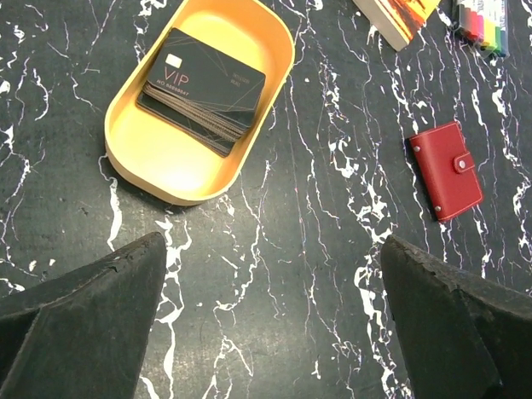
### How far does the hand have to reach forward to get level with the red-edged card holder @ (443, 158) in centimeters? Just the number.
22.7

